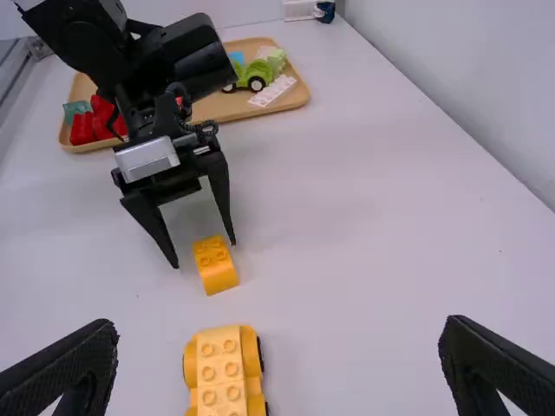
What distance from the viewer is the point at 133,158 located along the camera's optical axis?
0.241 m

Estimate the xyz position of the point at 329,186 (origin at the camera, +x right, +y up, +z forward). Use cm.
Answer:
(6.0, 3.0, 40.7)

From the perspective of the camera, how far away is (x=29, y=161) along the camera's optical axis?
471 millimetres

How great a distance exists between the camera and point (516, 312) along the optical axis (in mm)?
291

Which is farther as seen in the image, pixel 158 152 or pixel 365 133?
pixel 365 133

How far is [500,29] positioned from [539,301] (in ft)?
1.070

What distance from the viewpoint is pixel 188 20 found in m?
0.306

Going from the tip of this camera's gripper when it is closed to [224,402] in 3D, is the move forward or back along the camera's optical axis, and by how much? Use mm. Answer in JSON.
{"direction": "forward", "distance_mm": 125}

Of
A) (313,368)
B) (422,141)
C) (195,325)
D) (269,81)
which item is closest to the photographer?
(313,368)

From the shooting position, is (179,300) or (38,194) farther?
(38,194)

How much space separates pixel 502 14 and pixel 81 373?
531 millimetres

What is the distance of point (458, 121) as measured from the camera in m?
0.511

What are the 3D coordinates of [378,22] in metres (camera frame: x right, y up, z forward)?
(0.200, 0.378, 0.674)

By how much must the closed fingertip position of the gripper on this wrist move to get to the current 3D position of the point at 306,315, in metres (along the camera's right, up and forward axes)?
(0.024, -0.056, 0.205)

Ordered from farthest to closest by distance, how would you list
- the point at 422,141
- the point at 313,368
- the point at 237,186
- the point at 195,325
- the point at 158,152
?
the point at 422,141 → the point at 237,186 → the point at 195,325 → the point at 313,368 → the point at 158,152

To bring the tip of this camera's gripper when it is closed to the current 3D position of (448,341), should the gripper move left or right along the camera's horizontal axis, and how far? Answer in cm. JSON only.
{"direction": "right", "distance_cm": 4.5}

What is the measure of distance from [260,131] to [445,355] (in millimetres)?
432

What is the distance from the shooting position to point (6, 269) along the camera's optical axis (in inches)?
13.77

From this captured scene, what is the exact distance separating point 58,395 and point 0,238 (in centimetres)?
40.7

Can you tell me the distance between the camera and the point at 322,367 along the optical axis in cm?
26.9

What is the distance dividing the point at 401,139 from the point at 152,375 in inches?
15.78

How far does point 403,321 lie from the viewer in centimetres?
29.1

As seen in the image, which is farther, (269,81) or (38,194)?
(269,81)

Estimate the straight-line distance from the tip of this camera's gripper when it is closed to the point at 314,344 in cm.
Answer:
20.4

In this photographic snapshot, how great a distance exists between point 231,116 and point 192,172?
0.735 feet

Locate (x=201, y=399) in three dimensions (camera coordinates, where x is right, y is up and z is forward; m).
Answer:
(-0.050, -0.122, 0.219)

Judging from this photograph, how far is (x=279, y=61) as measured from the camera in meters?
0.583
